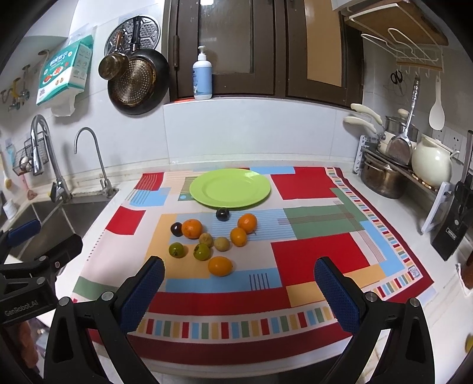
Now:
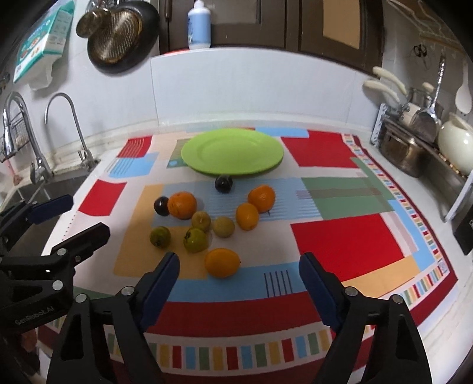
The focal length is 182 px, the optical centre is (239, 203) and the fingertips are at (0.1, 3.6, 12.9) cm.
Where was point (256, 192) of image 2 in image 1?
[242, 218]
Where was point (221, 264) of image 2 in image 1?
[219, 266]
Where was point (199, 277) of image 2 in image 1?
[204, 276]
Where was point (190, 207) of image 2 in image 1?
[198, 230]
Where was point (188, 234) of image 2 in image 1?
[197, 247]
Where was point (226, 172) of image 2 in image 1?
[225, 205]
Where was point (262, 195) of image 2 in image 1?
[245, 220]
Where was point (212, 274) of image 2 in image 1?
[213, 274]
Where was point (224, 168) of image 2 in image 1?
[223, 202]
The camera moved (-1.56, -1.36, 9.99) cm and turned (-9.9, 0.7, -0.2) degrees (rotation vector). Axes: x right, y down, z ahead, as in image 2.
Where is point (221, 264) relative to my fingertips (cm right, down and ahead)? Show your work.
Same point in image 1: (219, 266)
Lens distortion: small
Without the rotation = (219, 266) rotated by (9.9, -0.7, 0.2) degrees = (217, 232)
Parallax in y = 232 - 264 = -32 px
Pixels from centre = 232 - 203 = 29 px
Depth = (focal length · move down - pixels from centre · move ahead) / parallax = (182 · (-1.36) - 29 · 9.99) / (-32) = (-247.52 - 289.71) / (-32) = -537.23 / (-32) = 16.8 cm
Right of the camera ≈ -1.7 cm
Down from the camera ≈ 5.9 cm
Offset = (right, down, depth) - fingertips = (-1.7, 5.9, 16.8) - (0.1, 3.6, 12.9) = (-1.8, 2.3, 3.9) cm
Between the fingers? no
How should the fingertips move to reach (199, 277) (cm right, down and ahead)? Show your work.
Same point in image 1: (204, 276)
Lens distortion: small
Without the rotation = (204, 276) rotated by (9.9, -0.7, 0.2) degrees = (203, 242)
Parallax in y = 242 - 277 = -35 px
Pixels from centre = 242 - 203 = 39 px
Depth = (focal length · move down - pixels from centre · move ahead) / parallax = (182 · (-1.36) - 39 · 9.99) / (-35) = (-247.52 - 389.61) / (-35) = -637.13 / (-35) = 18.2 cm
Right of the camera ≈ -4.3 cm
Down from the camera ≈ 8.0 cm
Offset = (right, down, depth) - fingertips = (-4.3, 8.0, 18.2) - (0.1, 3.6, 12.9) = (-4.4, 4.4, 5.3) cm
Between the fingers? no
